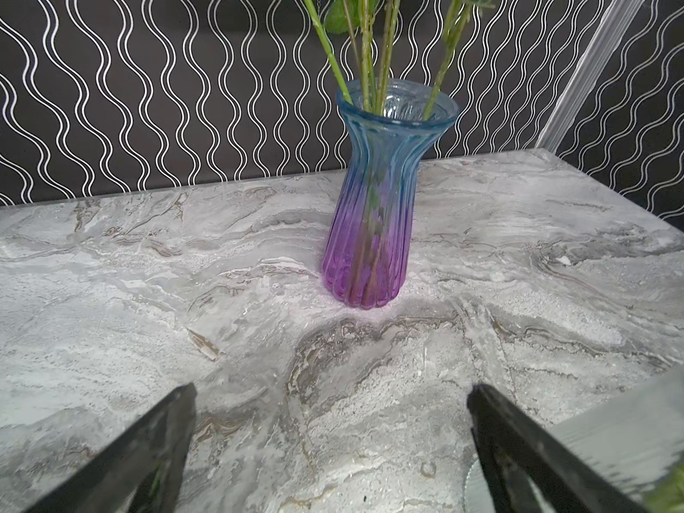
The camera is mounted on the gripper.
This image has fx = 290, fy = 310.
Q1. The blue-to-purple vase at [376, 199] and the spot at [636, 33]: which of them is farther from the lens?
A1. The farther one is the spot at [636, 33].

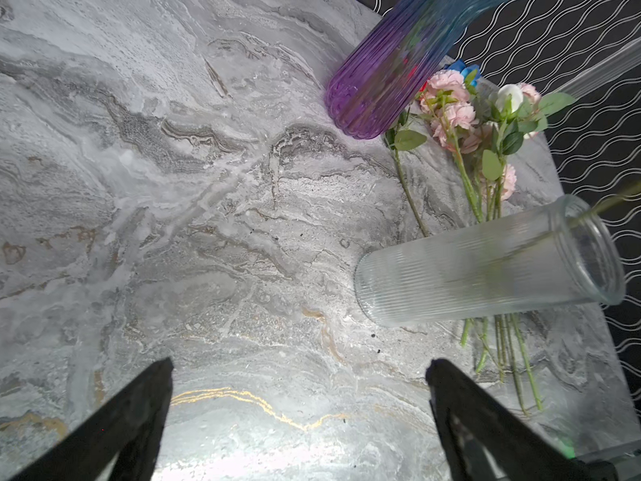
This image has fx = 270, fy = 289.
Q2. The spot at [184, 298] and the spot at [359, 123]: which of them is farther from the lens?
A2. The farther one is the spot at [359, 123].

